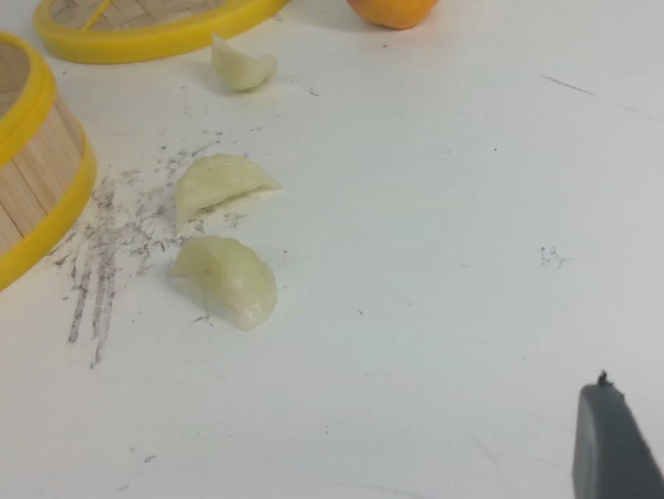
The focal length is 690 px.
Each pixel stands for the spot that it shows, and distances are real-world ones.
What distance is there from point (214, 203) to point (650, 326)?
22.7cm

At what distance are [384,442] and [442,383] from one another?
1.34 inches

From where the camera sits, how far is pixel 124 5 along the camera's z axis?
0.57 meters

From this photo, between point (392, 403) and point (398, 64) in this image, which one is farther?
point (398, 64)

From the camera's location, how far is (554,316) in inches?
11.28

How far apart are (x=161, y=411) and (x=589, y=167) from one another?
0.24 m

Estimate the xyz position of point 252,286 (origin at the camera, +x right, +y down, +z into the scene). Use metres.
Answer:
(-0.036, 0.016, 0.315)

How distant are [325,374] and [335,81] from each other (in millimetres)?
249

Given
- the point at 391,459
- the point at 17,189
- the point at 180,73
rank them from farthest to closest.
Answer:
the point at 180,73 → the point at 17,189 → the point at 391,459

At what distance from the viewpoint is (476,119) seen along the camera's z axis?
1.341 feet

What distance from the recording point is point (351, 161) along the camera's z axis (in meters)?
0.40

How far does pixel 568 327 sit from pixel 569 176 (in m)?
0.10

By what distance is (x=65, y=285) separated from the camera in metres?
0.36

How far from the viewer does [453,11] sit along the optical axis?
520 mm

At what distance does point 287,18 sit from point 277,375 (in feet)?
1.18

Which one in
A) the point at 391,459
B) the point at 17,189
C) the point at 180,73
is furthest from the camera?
the point at 180,73

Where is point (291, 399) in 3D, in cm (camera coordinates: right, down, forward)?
(-1.6, 6.0, 27.9)

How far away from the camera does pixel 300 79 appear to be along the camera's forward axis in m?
0.48

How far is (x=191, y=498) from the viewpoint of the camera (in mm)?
254

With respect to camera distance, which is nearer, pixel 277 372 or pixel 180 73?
pixel 277 372

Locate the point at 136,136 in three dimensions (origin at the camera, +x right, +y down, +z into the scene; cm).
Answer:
(-12.5, -7.3, 46.4)

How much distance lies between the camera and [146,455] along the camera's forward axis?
27.1cm

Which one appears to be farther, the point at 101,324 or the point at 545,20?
the point at 545,20
